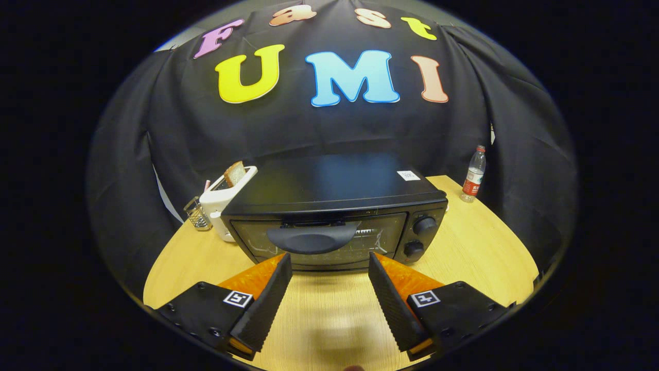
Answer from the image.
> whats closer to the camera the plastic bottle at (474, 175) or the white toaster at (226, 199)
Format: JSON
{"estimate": "white toaster"}
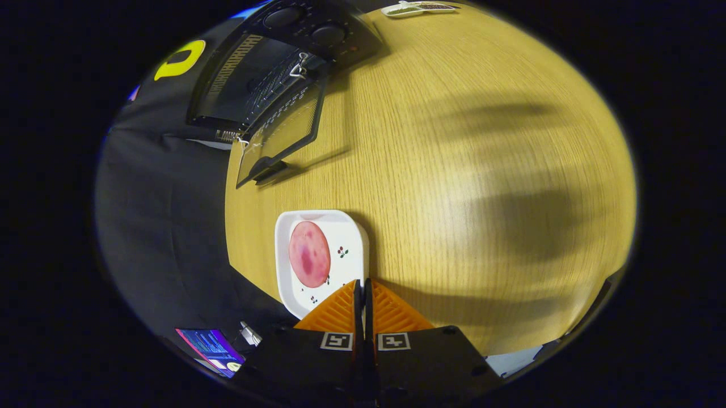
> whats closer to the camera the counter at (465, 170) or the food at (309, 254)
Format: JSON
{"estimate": "counter"}
